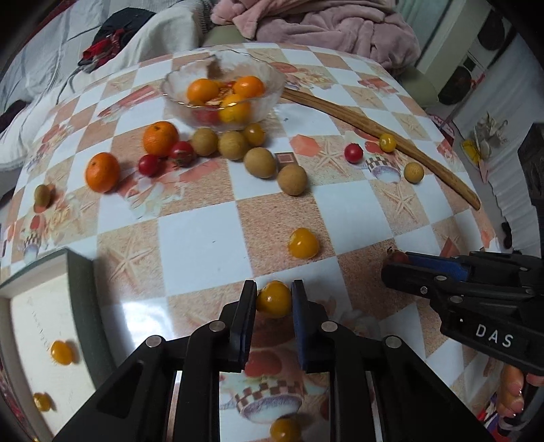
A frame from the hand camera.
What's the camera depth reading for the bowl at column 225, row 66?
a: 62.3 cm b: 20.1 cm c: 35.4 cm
b

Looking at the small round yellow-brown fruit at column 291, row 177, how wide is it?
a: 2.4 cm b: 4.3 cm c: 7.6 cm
a

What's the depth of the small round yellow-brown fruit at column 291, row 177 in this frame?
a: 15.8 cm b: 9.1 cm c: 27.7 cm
a

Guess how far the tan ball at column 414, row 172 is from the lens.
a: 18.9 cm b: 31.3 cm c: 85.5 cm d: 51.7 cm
a

